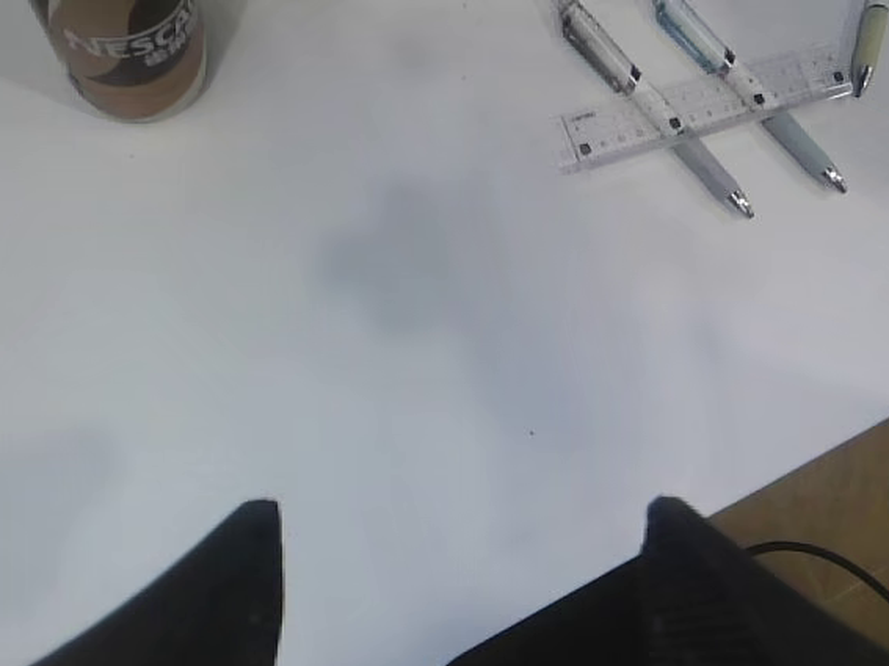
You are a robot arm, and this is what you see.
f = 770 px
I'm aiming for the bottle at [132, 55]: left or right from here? Looks like left.
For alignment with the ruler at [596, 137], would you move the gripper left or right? Hmm, right.
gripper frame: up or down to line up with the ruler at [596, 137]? You'd move up.
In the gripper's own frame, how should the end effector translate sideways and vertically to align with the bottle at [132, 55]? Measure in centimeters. You'd move 11.8 cm left and 7.1 cm up.
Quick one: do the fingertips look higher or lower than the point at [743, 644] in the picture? In the picture, the fingertips appear higher than the point at [743, 644].
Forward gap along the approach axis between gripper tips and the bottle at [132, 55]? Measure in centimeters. That'd be 20.0 cm.
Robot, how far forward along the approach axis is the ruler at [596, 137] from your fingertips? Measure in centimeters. About 28.7 cm along the axis.
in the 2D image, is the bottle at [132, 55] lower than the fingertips No.
